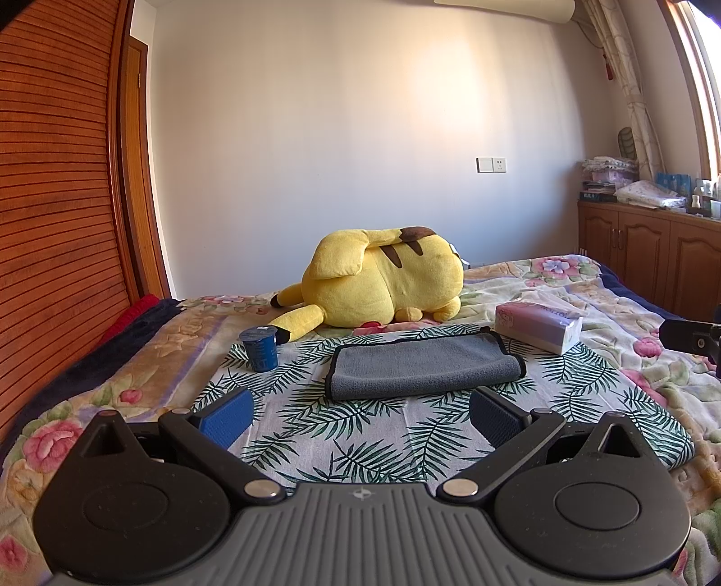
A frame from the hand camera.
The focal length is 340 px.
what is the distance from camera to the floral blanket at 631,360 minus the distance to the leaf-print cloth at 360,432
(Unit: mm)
81 millimeters
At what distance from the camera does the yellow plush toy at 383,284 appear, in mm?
740 millimeters
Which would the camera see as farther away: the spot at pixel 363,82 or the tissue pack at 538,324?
the spot at pixel 363,82
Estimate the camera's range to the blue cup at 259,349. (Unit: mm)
536 millimeters
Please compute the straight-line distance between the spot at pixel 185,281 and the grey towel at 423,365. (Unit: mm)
1724 millimeters
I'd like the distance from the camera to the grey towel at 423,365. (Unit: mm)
508 millimeters
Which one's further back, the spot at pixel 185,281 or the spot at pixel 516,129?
the spot at pixel 185,281
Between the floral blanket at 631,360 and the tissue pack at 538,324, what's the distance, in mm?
210 millimeters
